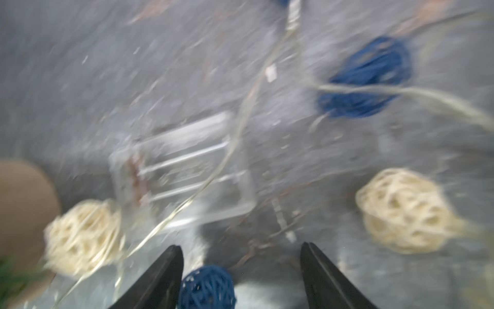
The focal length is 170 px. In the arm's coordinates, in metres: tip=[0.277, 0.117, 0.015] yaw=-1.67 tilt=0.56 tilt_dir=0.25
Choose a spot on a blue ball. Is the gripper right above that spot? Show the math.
Blue ball: pixel (366, 77)
Where the gripper would land: (246, 244)
Offset right in the picture ≈ 0.064 m
Offset up in the picture ≈ 0.087 m
Picture right, in the arm's axes = (cos(yaw), sin(yaw)) = (cos(-1.67), sin(-1.67)) = (-0.099, -0.995)
Picture up, in the arm's axes = (-sin(yaw), cos(yaw)) = (0.995, -0.099)
Move = offset right × picture right + offset up × picture up = 0.064 × (-0.099, -0.995) + 0.087 × (0.995, -0.099) = (0.080, -0.072) m
New position = tip + move = (0.277, 0.117) + (0.080, -0.072) = (0.357, 0.045) m
Distance to move = √(0.080² + (-0.072)²) = 0.108 m
Lined up (within 0.02 m)? 0.108 ≥ 0.02, so no
